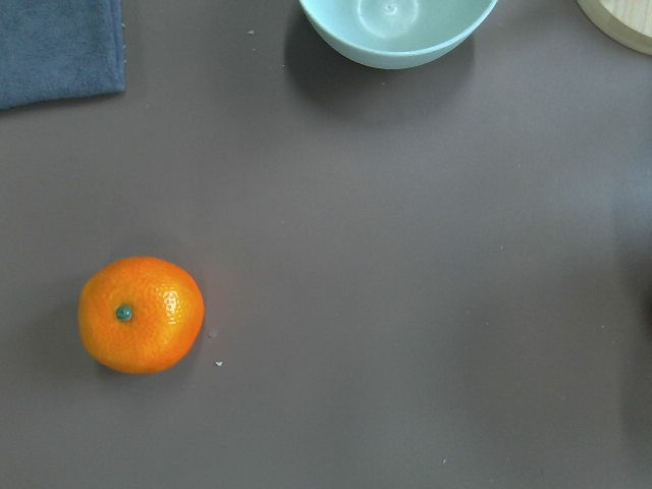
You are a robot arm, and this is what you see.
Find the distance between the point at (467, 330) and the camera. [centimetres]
roughly 31.3 cm

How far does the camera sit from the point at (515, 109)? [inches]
roughly 13.0 in

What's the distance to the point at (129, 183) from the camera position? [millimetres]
roughly 335 mm

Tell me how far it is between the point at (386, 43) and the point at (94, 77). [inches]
roughly 8.2 in

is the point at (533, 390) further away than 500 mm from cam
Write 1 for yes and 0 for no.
0

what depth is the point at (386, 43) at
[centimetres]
roughly 33.3 cm

